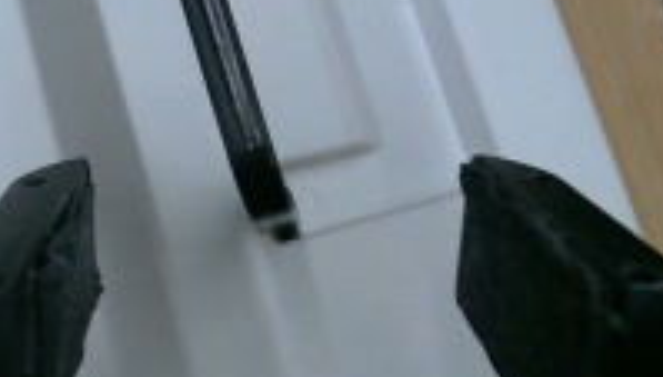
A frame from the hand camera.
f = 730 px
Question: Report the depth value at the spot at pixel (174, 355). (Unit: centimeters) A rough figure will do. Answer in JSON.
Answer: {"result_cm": 13}

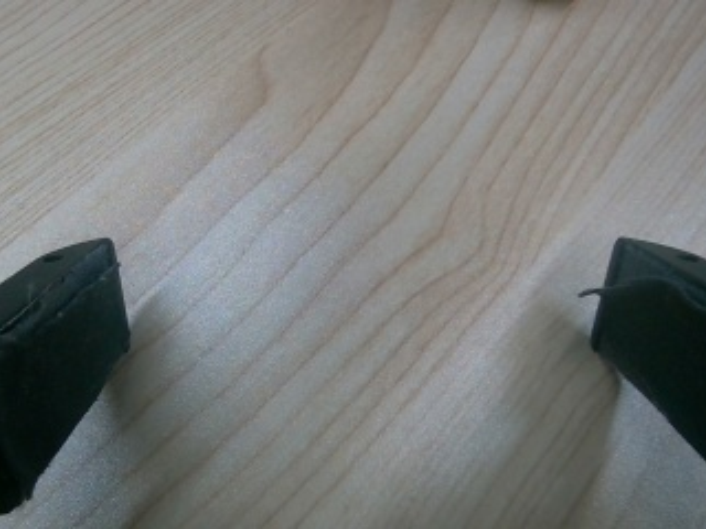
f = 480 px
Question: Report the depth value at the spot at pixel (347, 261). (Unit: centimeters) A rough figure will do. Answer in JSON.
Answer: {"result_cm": 12}

